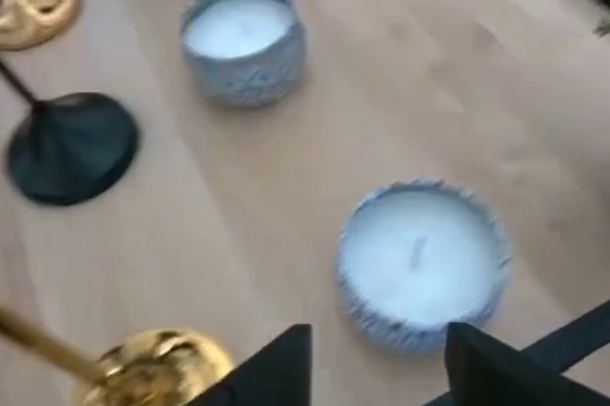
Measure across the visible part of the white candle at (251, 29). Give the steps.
Physical size ≈ 5.1 cm
Endpoints: (186, 29), (288, 29)
Size in pixels = 288 − 186 = 102 px
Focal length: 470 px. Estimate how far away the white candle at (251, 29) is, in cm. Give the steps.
Depth = focal length × physical size ÷ size in pixels = 470 × 5.1 ÷ 102 = 23.5 cm
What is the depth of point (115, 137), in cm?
23.1
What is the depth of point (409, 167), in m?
0.22
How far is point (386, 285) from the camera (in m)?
0.16
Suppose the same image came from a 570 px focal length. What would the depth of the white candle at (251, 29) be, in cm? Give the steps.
Depth = focal length × physical size ÷ size in pixels = 570 × 5.1 ÷ 102 = 28.5 cm
